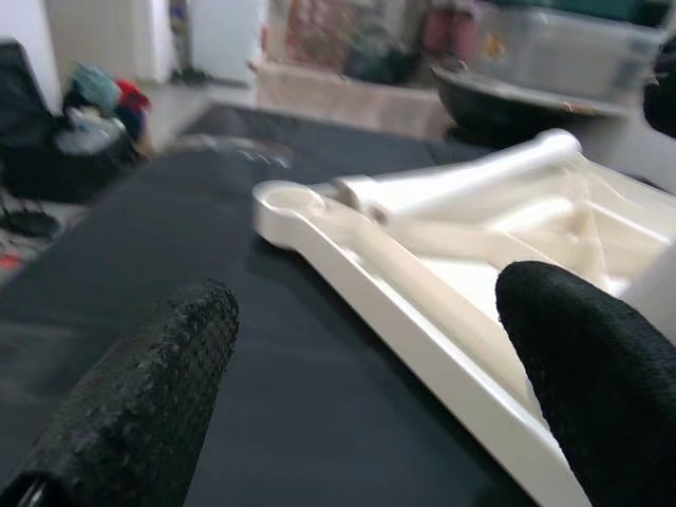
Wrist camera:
The spot at [13, 448] sits 7.4 inches from the camera.
Along the camera's viewing axis, the spot at [607, 52] is 32.2 inches out.
In the depth comparison of the spot at [278, 71] and the spot at [144, 277], the closer one is the spot at [144, 277].
The spot at [446, 315] is farther from the camera than the spot at [566, 356] by 8.7 inches.
